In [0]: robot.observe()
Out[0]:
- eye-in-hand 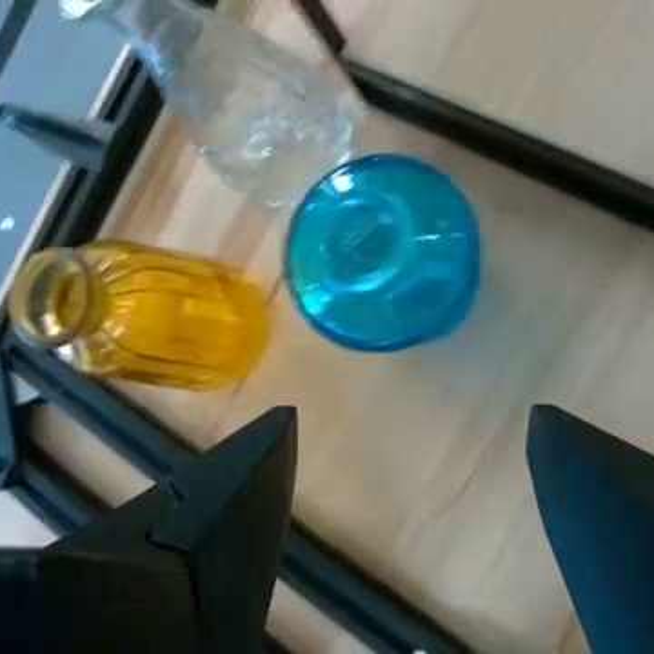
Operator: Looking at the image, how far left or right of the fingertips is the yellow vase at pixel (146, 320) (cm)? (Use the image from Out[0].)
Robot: Left: 9.4 cm
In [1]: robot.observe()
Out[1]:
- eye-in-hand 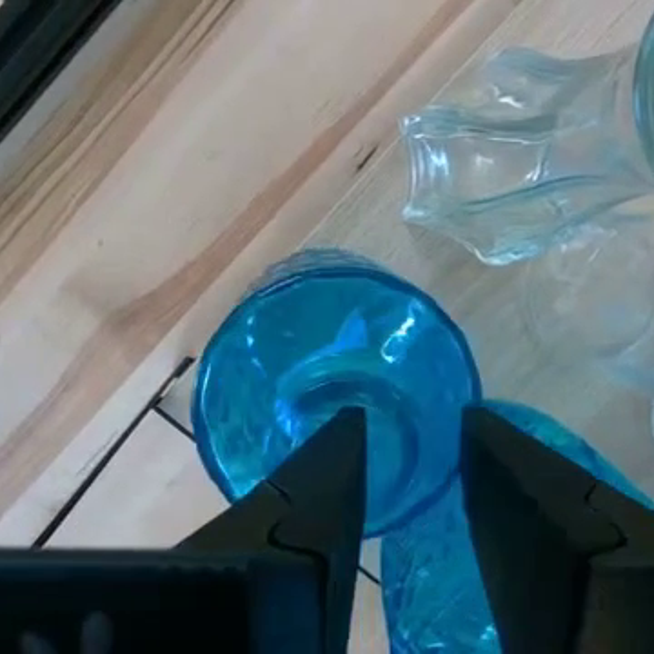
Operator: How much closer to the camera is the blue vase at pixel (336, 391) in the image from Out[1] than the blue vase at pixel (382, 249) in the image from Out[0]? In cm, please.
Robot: 8.0 cm
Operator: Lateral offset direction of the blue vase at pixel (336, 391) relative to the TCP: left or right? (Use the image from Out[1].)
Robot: Left
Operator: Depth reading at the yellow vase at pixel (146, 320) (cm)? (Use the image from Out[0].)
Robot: 22.1 cm
